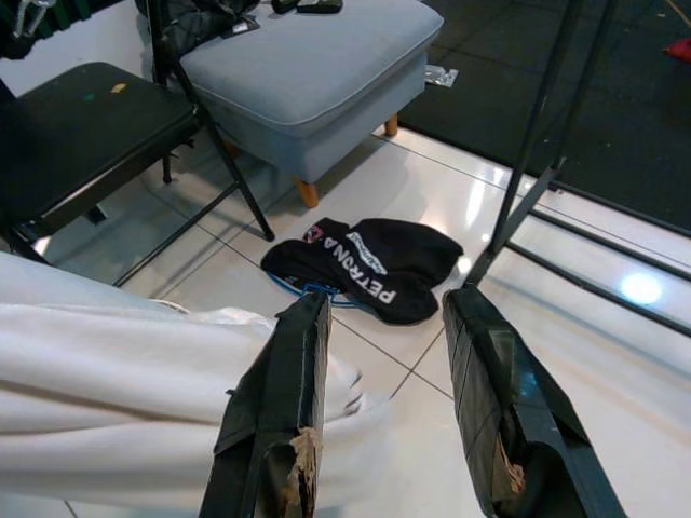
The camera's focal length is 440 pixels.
Prompt: Check whether the distance from the camera to the black garment at column 367, row 262 exceeds 0.5 metres.
Response: Yes.

Prompt: Check whether the distance from the camera to pixel column 254, row 57 exceeds 0.7 metres.
Response: Yes.

Prompt: Check whether the distance from the camera to pixel column 490, row 158 exceeds 2 metres.
Response: No.

Prompt: Check whether the distance from the camera to pixel column 495, row 324 exceeds 0.17 metres.
Response: No.

